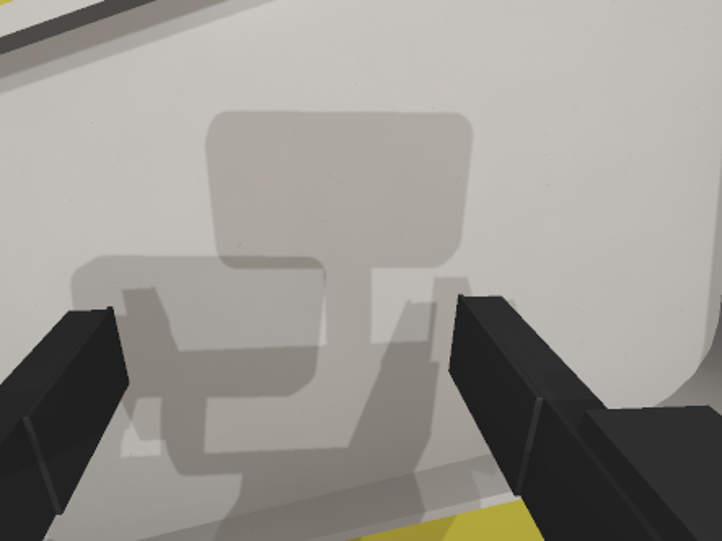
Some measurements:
What distance separates the spot at pixel (523, 48) from the tray near (303, 222)? Roughly is fine. Say it as you would aloud.
Seventy-four millimetres

the depth at the tray near (303, 222)? Roughly is fine. Say it as you would aloud.
One hundred thirty-two millimetres

The spot at pixel (390, 4) and the spot at pixel (194, 501): which of them is farther from the lens?
The spot at pixel (194, 501)

What's the z-distance of the spot at pixel (96, 98) from the camera? Roughly is fine. Say it as you would aloud.
One hundred eight millimetres

is the spot at pixel (683, 316) more distant from the lens than the spot at pixel (523, 48)
Yes

Could you estimate how far the spot at pixel (501, 269) is from the camera? Roughly is fine. Say it as you would aloud.
One hundred forty-nine millimetres

